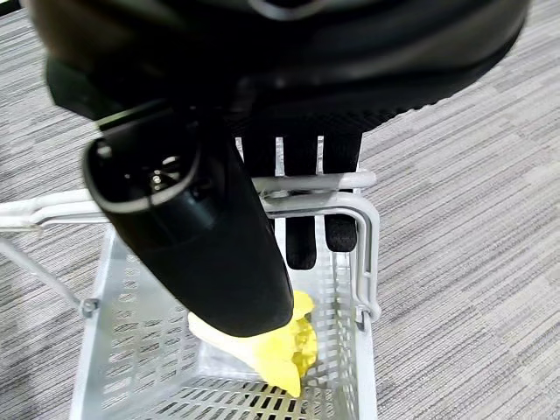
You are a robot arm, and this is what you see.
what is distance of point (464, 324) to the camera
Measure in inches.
~23.1in

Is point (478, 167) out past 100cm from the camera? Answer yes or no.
no

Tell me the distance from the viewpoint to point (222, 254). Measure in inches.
~2.9in

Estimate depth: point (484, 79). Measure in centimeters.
~94.8cm

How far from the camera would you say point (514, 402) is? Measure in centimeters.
~51.5cm

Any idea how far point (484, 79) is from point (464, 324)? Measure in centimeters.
~88.9cm

